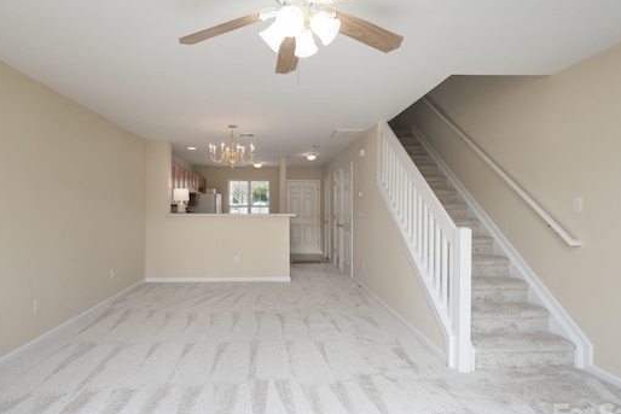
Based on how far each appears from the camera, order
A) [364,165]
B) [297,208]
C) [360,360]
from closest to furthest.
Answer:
1. [360,360]
2. [364,165]
3. [297,208]

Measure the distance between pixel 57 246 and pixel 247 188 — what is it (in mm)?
6257

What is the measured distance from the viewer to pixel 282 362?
2.71m

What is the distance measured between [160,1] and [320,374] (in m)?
2.57

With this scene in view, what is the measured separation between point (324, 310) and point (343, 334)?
0.82m

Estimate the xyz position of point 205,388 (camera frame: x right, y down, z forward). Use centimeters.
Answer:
(-70, 121, 228)

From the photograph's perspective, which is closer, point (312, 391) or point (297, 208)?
point (312, 391)

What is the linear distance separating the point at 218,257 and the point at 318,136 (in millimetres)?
2565

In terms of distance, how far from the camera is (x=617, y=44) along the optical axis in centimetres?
256

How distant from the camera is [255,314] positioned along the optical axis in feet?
13.0

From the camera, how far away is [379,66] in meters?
2.86

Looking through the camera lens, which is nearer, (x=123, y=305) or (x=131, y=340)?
(x=131, y=340)

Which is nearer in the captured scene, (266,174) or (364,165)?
(364,165)

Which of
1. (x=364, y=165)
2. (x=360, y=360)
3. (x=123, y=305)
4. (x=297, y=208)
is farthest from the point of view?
(x=297, y=208)

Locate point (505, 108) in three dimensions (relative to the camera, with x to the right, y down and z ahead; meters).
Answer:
(1.92, -0.97, 3.64)

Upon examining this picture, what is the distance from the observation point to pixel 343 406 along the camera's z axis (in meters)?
2.12

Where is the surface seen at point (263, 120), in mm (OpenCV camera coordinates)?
(-589, -1075, 4396)

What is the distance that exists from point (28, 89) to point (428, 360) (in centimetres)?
394

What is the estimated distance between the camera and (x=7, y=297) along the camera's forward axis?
2602mm

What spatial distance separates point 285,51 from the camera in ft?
6.12

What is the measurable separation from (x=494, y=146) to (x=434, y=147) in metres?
1.41

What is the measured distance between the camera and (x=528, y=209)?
131 inches

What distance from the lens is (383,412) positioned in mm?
2069
